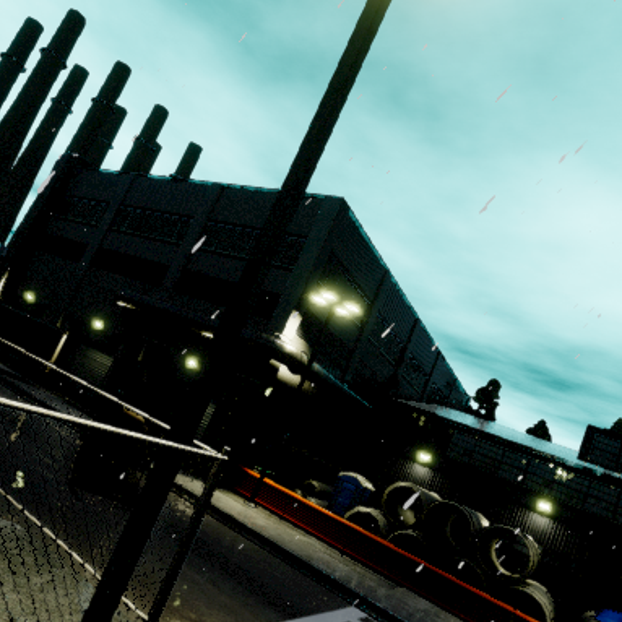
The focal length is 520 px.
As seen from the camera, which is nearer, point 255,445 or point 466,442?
point 255,445

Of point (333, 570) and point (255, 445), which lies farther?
point (255, 445)

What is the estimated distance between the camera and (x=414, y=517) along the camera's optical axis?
28.4 metres

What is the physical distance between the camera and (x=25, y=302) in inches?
1373

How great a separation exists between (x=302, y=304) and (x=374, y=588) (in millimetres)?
12941

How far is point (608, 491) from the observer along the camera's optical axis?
2569 cm

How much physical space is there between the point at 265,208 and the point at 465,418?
738 inches

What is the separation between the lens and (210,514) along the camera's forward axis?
56.7 feet

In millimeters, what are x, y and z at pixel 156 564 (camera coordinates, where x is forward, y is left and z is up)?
(10589, 3307, -5392)

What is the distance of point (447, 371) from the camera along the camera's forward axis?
5029cm

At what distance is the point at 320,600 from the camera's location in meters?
13.6

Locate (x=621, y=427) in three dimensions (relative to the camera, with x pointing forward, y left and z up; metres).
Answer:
(52.79, -29.31, -11.29)

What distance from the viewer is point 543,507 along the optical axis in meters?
26.1

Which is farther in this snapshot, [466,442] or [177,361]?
[466,442]

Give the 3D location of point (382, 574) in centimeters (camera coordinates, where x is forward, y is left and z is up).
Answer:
(1945, -258, -984)

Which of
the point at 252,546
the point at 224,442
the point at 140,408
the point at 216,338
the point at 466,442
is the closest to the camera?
the point at 216,338

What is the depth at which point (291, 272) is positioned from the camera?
26.0 meters

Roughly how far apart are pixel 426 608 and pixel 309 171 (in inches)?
663

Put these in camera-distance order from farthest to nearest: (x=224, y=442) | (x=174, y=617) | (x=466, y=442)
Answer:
1. (x=466, y=442)
2. (x=224, y=442)
3. (x=174, y=617)

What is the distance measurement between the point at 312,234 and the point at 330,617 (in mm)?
17644

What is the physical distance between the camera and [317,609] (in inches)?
499

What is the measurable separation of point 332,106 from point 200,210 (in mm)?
25924

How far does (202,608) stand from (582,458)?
25.7 metres
